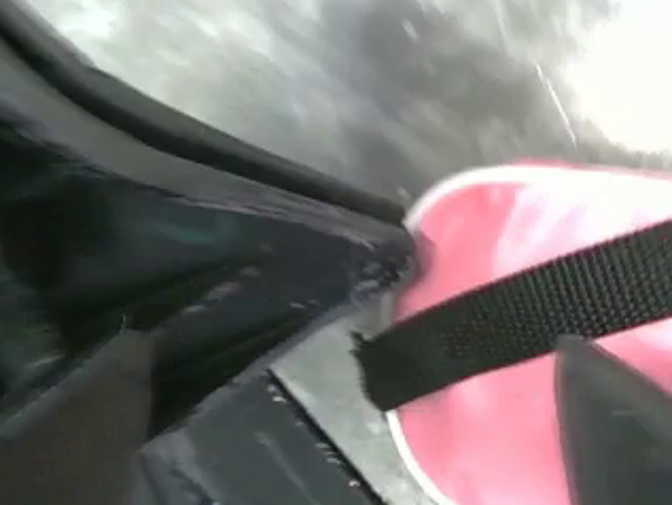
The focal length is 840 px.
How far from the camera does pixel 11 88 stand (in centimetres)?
13.2

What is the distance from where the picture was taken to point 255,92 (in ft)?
0.85

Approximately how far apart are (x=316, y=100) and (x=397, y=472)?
0.12m

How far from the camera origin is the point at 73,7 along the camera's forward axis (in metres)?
0.30

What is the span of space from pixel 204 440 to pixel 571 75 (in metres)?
0.18

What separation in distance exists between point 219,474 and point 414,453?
0.11 metres

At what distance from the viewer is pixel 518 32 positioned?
0.675ft

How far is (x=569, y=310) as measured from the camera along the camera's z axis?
17.4cm

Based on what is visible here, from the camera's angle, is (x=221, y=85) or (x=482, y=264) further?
(x=221, y=85)

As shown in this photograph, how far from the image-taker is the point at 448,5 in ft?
0.71

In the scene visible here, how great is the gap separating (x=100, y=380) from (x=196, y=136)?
68mm

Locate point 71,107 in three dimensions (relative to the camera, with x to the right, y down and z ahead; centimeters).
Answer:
(-4.6, -2.5, 14.7)

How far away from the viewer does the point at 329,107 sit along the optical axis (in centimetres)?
24.4

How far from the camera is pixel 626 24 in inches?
7.47

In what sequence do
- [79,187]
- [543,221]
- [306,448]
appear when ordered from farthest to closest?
1. [306,448]
2. [543,221]
3. [79,187]

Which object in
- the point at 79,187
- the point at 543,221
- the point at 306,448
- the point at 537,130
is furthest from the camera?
the point at 306,448

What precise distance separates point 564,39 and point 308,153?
0.09 meters

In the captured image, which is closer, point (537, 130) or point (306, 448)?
point (537, 130)

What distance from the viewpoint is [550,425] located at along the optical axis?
18.9 cm

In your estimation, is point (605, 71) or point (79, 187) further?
point (605, 71)

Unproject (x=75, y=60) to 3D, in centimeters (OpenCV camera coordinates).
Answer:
(-5.2, -3.8, 16.8)

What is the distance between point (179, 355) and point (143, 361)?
0.03 meters

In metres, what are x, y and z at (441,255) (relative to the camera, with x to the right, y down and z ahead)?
(0.025, 0.001, 0.197)
